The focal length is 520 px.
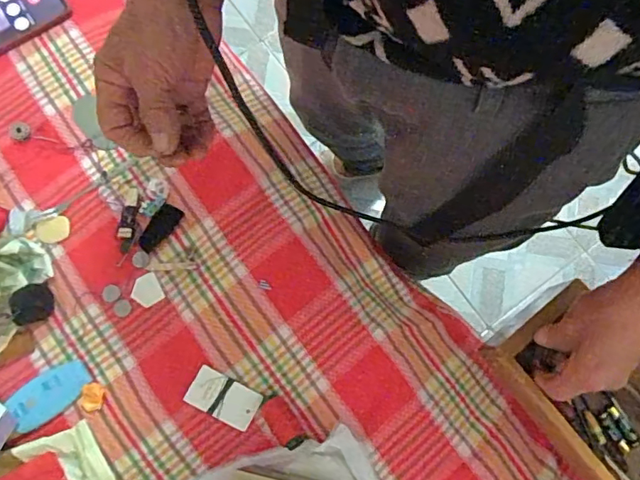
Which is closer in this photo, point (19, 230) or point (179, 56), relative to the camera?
point (179, 56)

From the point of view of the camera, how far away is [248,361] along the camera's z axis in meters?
0.547

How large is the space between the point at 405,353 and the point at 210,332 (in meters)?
0.209

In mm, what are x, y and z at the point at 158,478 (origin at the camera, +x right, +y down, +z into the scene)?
(-164, 244, 539)

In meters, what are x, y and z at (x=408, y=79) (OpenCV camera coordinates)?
(0.056, -0.102, 0.325)

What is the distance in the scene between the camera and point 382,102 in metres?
0.359

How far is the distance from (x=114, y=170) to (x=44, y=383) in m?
0.238

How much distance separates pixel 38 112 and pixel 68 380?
31.3 cm

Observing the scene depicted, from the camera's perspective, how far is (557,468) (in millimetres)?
527

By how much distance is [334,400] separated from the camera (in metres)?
0.534

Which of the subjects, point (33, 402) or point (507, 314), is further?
point (507, 314)

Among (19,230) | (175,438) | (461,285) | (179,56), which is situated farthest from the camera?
(461,285)

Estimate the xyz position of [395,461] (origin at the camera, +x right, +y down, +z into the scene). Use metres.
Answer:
(0.076, 0.223, 0.518)

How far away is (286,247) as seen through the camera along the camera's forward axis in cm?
57.6

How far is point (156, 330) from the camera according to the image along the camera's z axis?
0.568 m

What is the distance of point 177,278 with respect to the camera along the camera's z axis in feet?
1.883

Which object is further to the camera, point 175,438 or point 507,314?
point 507,314

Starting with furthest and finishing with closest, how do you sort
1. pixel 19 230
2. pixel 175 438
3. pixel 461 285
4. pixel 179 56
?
pixel 461 285
pixel 19 230
pixel 175 438
pixel 179 56

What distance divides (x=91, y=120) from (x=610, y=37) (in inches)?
22.65

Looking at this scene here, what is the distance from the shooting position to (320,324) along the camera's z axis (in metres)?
0.552

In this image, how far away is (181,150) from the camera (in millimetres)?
395

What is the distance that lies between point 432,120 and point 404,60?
0.055 m

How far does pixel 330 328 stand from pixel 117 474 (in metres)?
0.258
